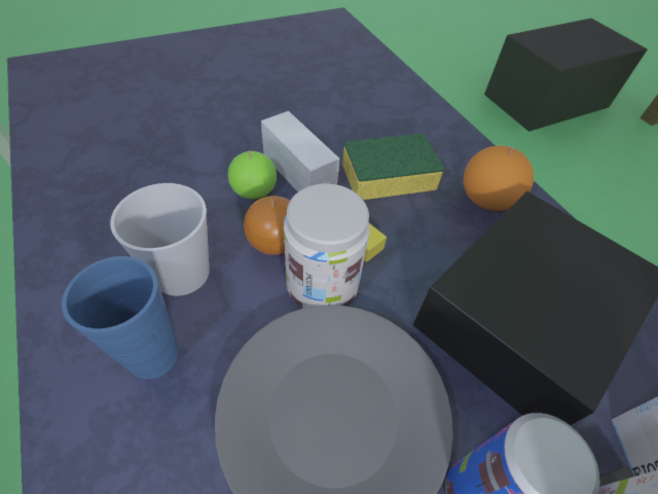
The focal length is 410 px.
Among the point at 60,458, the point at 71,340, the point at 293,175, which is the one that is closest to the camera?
the point at 60,458

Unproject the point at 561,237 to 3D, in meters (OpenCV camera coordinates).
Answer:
(0.237, -0.010, 0.421)

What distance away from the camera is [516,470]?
9.14 inches

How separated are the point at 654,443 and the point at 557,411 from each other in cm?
7.8

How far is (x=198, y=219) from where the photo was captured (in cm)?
42.3

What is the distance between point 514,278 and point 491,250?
0.035m

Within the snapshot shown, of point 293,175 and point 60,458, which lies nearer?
point 60,458

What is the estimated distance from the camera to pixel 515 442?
240mm

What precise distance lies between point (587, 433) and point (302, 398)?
0.260m

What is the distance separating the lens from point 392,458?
34.9cm

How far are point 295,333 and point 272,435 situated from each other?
0.092m

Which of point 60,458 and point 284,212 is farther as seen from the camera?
point 284,212

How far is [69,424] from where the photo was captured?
0.356 meters

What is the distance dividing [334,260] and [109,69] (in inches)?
23.46

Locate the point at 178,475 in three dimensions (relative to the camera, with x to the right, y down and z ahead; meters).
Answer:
(-0.122, 0.186, 0.337)

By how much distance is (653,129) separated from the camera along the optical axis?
208.9 centimetres

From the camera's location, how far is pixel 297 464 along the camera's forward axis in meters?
0.343

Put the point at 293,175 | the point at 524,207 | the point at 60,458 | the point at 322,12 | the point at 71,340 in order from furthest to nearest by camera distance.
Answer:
the point at 322,12, the point at 293,175, the point at 524,207, the point at 71,340, the point at 60,458

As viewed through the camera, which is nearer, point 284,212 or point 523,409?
point 523,409

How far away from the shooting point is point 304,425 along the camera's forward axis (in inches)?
14.28

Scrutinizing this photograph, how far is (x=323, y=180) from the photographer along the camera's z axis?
20.19 inches

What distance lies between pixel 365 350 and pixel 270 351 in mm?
91

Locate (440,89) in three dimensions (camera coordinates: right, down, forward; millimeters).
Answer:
(594, -841, 2210)
